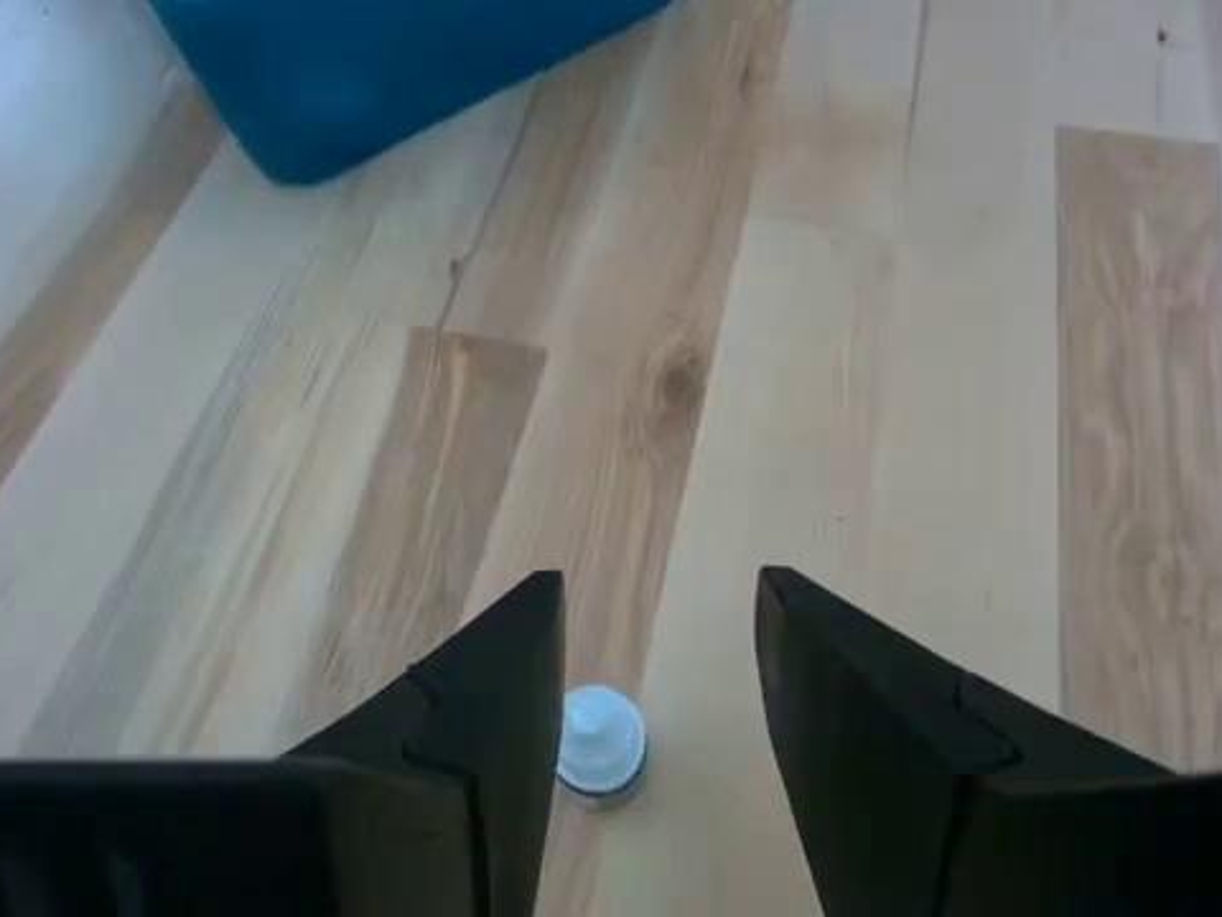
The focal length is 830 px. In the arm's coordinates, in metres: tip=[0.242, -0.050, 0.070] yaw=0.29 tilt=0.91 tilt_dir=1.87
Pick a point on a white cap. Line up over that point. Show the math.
White cap: pixel (599, 747)
Where the gripper would land: (644, 751)
Offset right in the image ≈ -0.010 m
Offset up in the image ≈ -0.005 m
Image right, in the arm's axes = (cos(yaw), sin(yaw)) = (cos(0.29), sin(0.29)) = (0.958, 0.286)
Image up, in the arm's axes = (-sin(yaw), cos(yaw)) = (-0.286, 0.958)
Move = offset right · image right + offset up · image up = -0.010 · (0.958, 0.286) + (-0.005) · (-0.286, 0.958) = (-0.008, -0.008) m
Goal = tip + move = (0.242, -0.050) + (-0.008, -0.008) = (0.234, -0.058) m
Distance to move = √((-0.008)² + (-0.008)²) = 0.011 m
Lined up before the move (within 0.02 m)? 0.011 < 0.02, so yes
